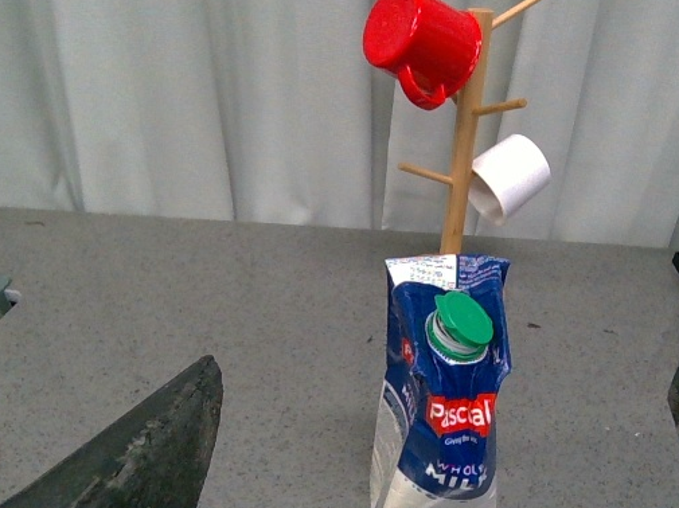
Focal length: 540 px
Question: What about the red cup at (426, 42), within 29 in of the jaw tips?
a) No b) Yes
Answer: b) Yes

